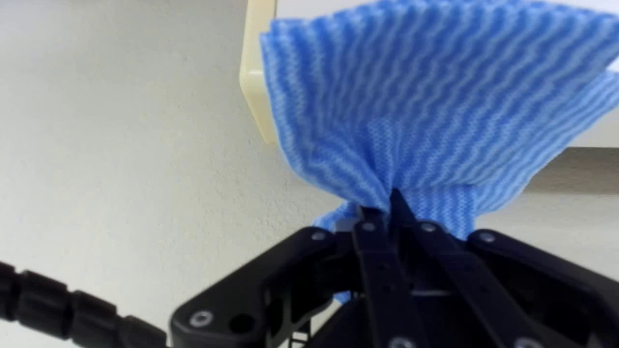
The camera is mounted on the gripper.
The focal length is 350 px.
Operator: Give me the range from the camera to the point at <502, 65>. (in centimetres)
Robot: 12.5 centimetres
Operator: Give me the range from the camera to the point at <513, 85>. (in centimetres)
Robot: 13.0 centimetres
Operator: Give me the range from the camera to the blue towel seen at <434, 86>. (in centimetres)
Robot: 13.1 centimetres
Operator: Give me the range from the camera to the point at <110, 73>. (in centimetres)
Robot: 57.8 centimetres
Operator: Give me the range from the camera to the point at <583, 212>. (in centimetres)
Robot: 35.4 centimetres
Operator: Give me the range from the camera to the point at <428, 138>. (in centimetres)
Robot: 14.4 centimetres
